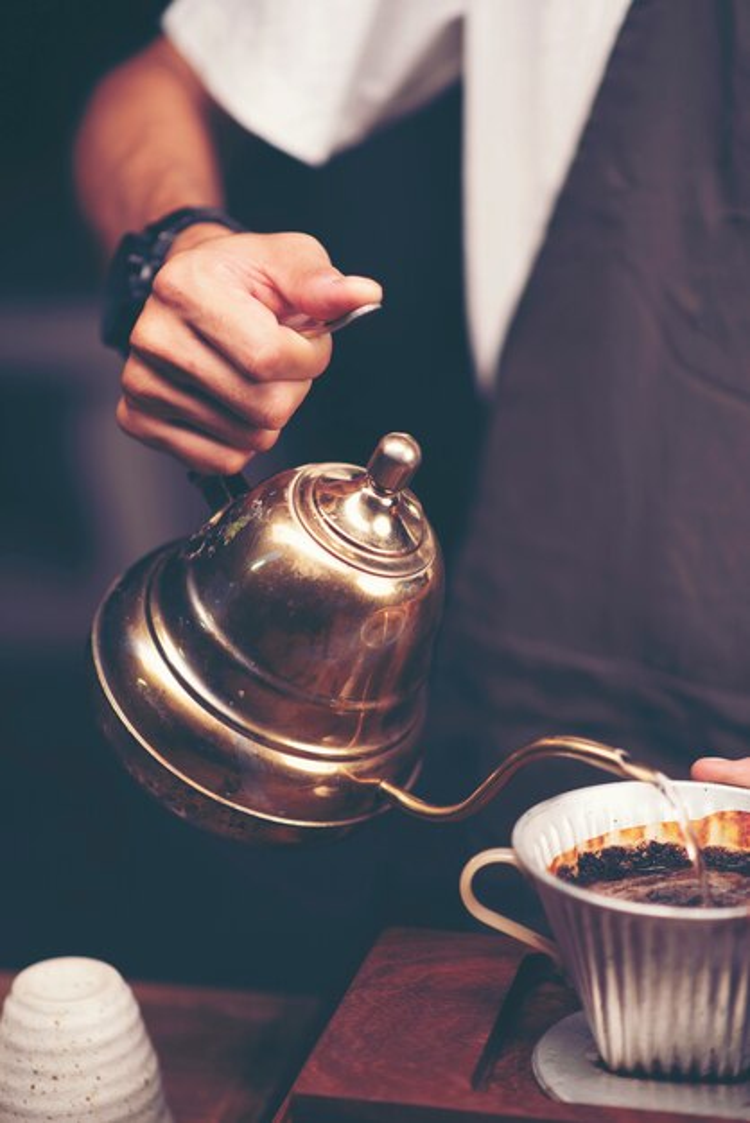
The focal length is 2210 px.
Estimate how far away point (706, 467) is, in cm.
103.8
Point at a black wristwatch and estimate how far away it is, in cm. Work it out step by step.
Pixel: (146, 268)
Endpoints: (103, 339), (196, 207)
Size in pixels = sqrt((196 - 103)**2 + (339 - 207)**2) = 161 px
Real size ~ 7.3 cm
Depth = focal length * real size / size in pixels = 2210 * 7.3 / 161 = 100.2 cm
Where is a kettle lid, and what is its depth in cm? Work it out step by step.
Pixel: (368, 510)
Endpoints: (311, 467), (431, 558)
Size in pixels = sqrt((431 - 311)**2 + (558 - 467)**2) = 151 px
Real size ~ 5.6 cm
Depth = focal length * real size / size in pixels = 2210 * 5.6 / 151 = 82.0 cm
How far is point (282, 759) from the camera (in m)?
0.813
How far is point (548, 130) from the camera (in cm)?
114.4
